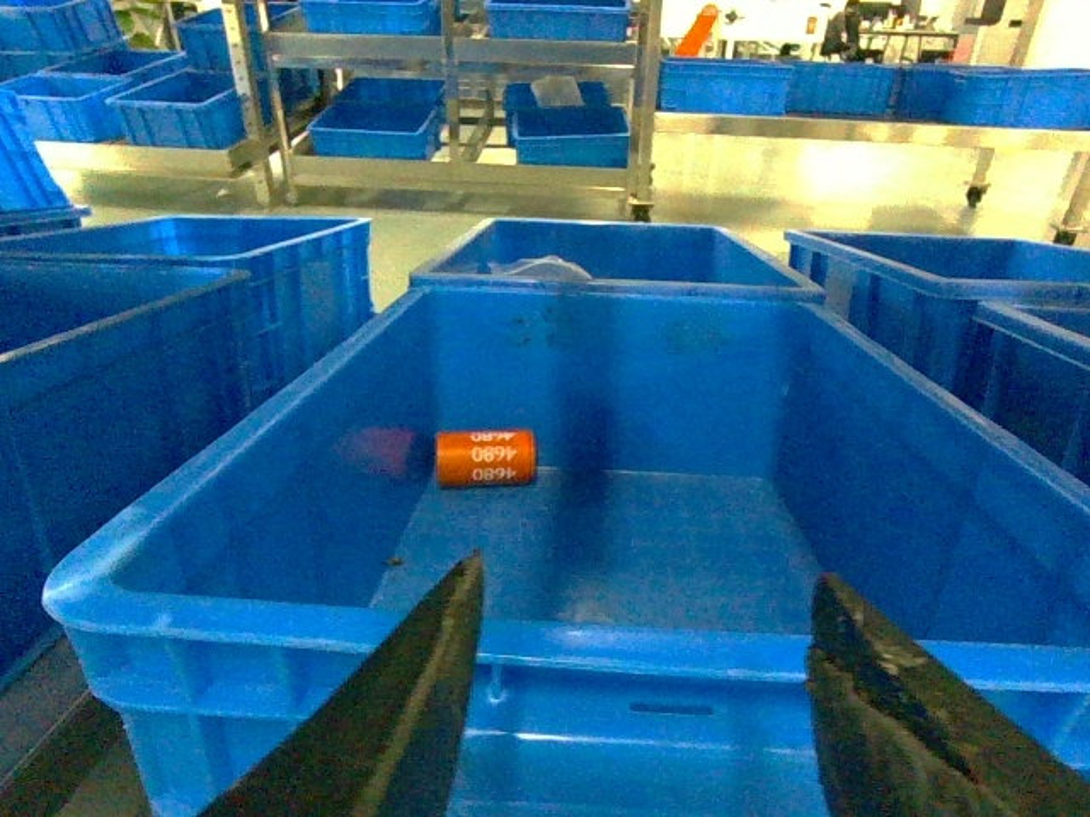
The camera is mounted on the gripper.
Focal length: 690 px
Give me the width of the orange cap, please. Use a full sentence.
The orange cap is approximately 4.4 centimetres in width.

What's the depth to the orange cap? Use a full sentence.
The range from the camera to the orange cap is 55.0 centimetres.

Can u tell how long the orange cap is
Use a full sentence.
Lengthwise, the orange cap comes in at around 8.0 centimetres.

